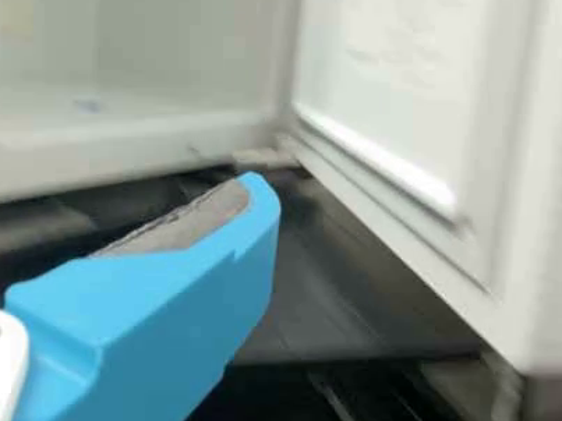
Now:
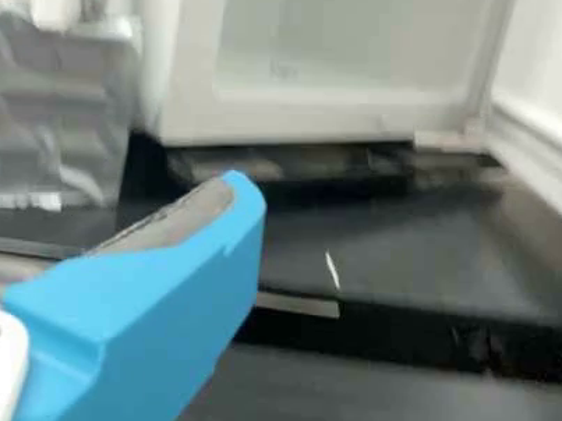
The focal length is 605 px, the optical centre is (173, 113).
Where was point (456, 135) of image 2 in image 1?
[271, 151]
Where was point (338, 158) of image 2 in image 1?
[157, 193]
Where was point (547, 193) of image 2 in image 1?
[350, 202]
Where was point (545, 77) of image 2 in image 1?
[336, 87]
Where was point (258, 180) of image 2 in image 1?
[58, 235]
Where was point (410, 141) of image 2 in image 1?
[230, 163]
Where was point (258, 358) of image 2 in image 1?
out of view
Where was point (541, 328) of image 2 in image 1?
[355, 354]
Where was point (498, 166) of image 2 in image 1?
[312, 178]
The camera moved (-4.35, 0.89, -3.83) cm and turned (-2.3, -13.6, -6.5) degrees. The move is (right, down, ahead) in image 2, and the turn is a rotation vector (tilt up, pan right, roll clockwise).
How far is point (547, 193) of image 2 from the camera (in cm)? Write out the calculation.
Match in image 1: (350, 202)
Lens distortion: too large to triangulate
Depth by eye ≈ 39.1 cm
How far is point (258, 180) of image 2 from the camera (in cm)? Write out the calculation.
Match in image 1: (58, 235)
Lens distortion: small
With the camera's turn undone = (58, 235) rotated by (2.3, 13.6, 6.5) degrees = (192, 202)
Parallax in x = 192 − 258 = -66 px
Pixels from centre = 192 − 173 = 19 px
Depth = (focal length × move right − pixels from centre × move ahead) / parallax = (605 × (-4.35) − 19 × (-3.83)) / (-66) = (-2631.75 − (-72.77)) / (-66) = -2558.98 / (-66) = 38.8 cm
